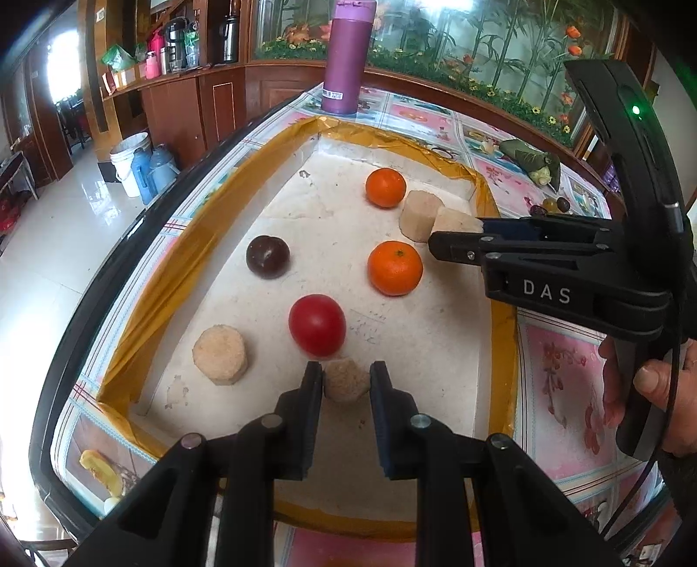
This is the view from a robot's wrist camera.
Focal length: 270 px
which is nearer, the spot at pixel [213, 483] or the spot at pixel [447, 353]

spot at pixel [213, 483]

Depth to the spot at pixel [189, 412], please. I need it in metres. Round it.

0.11

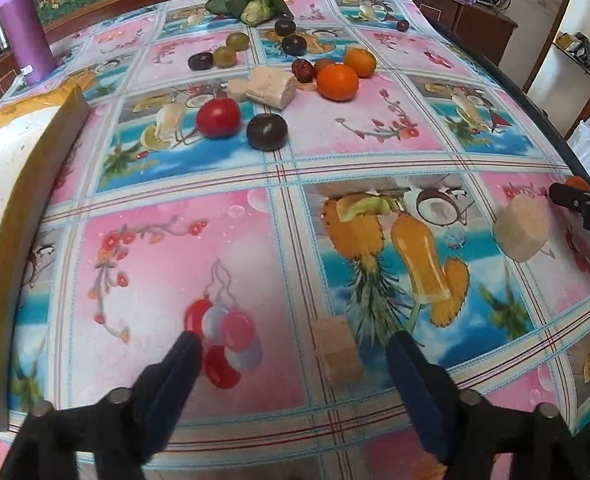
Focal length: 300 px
which is nearer, the spot at pixel [90, 141] or the spot at pixel [502, 91]

spot at pixel [90, 141]

Depth to the spot at pixel [370, 124], please. I need it in metres. Round it.

0.22

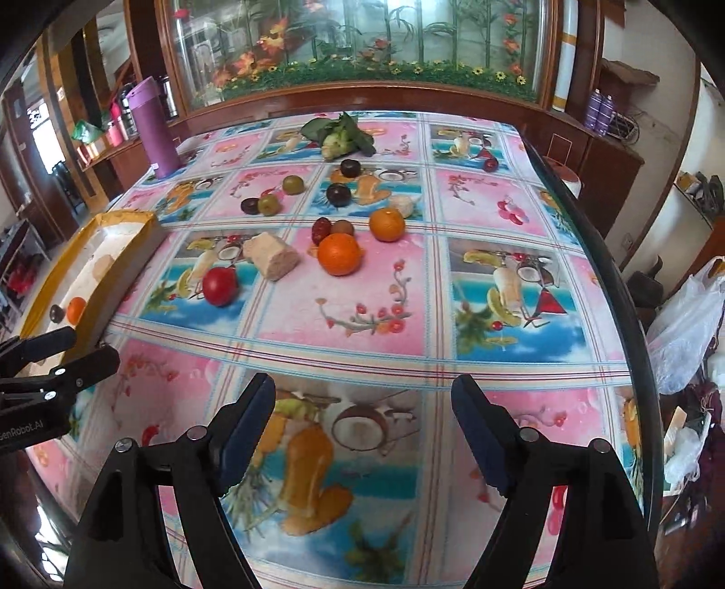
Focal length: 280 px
which is nearer, the spot at pixel [396, 267] or the spot at pixel [554, 436]

spot at pixel [554, 436]

Depth to the spot at pixel [384, 181], please. I need it in metres. Round it.

0.32

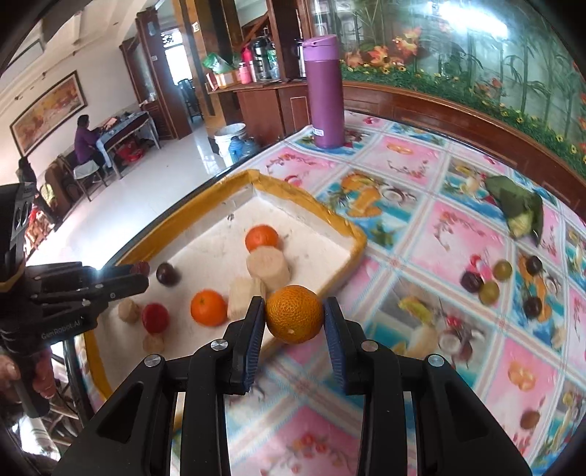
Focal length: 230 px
which is nearer, the spot at pixel [309, 231] or the spot at pixel [257, 96]

spot at pixel [309, 231]

Depth to the spot at pixel [461, 346], please. I need it in metres. Round it.

0.14

